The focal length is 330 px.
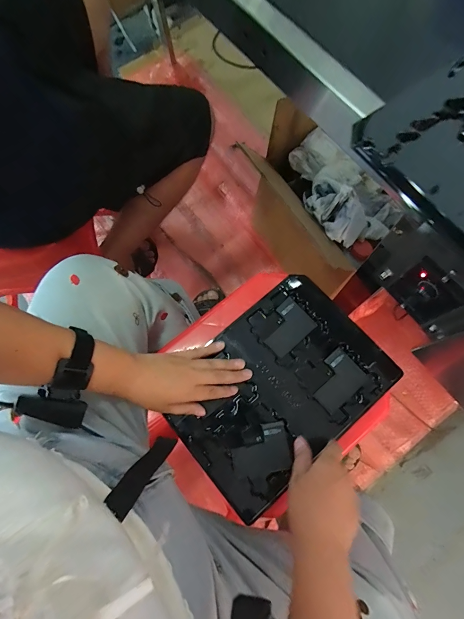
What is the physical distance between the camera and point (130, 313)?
1.596ft

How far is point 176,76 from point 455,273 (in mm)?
1363

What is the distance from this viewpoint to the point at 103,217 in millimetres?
1100

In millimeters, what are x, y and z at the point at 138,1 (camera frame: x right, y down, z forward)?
(-468, -1544, 1632)

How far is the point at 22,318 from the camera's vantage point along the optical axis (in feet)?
1.020

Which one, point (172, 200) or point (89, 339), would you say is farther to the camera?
point (172, 200)

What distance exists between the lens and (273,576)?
38.7 cm

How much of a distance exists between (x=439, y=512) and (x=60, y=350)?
1.080 m

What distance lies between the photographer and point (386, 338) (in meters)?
0.966

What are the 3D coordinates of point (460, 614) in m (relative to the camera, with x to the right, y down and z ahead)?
(0.591, 0.790, 0.841)

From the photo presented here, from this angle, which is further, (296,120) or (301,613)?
(296,120)

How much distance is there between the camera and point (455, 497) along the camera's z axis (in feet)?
2.986

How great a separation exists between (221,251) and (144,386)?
2.642 feet

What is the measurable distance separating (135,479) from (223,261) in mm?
883

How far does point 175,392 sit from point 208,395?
0.048m

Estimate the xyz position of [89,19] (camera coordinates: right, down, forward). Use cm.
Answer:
(-32.0, -65.2, 73.0)

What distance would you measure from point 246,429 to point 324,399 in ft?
0.382

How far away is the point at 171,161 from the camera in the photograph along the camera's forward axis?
686 millimetres

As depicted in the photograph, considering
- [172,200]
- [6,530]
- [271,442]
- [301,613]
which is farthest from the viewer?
[172,200]

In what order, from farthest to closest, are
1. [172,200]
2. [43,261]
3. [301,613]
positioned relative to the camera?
[172,200] > [43,261] > [301,613]

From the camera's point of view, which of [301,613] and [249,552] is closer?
[301,613]

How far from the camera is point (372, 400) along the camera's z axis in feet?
1.496

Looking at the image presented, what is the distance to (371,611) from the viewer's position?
0.398 metres
